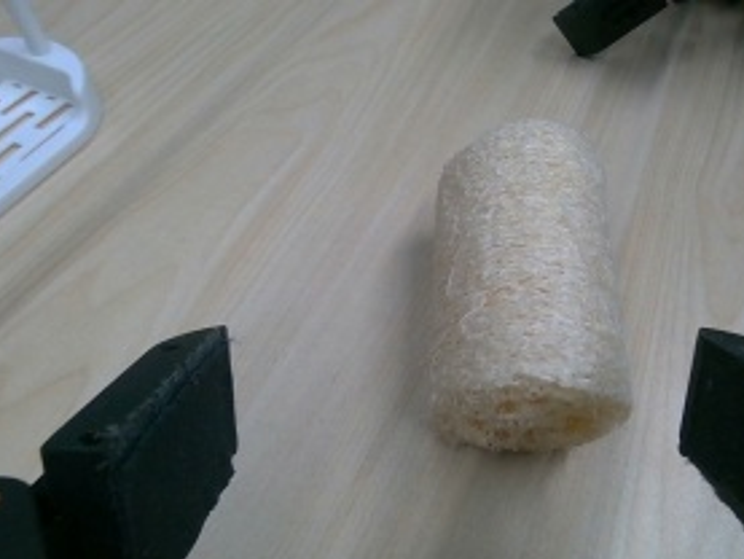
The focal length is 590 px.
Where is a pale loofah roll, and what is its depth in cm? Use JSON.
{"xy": [525, 288], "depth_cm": 12.9}
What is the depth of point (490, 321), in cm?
12.8
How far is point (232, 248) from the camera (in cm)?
19.3
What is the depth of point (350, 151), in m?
0.221
